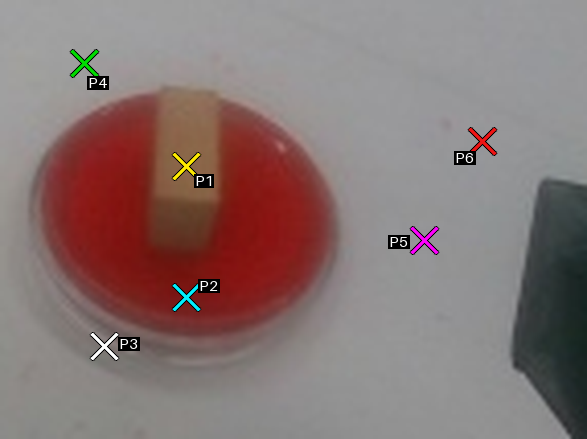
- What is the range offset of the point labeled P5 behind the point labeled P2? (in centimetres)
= 5.0
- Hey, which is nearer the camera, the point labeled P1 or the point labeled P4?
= point labeled P1
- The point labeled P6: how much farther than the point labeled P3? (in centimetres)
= 7.3
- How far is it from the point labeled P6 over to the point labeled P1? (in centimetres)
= 11.9
